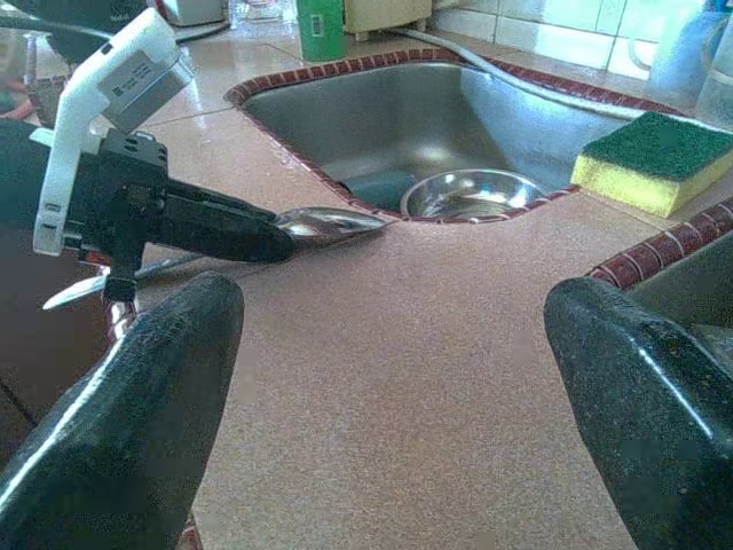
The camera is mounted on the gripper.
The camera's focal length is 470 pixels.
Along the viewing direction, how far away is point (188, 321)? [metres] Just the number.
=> 0.074
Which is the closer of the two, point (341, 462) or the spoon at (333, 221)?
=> point (341, 462)
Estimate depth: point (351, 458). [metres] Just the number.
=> 0.164
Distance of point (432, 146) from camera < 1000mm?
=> yes
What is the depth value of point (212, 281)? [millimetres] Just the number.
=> 90
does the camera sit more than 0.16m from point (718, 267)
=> yes
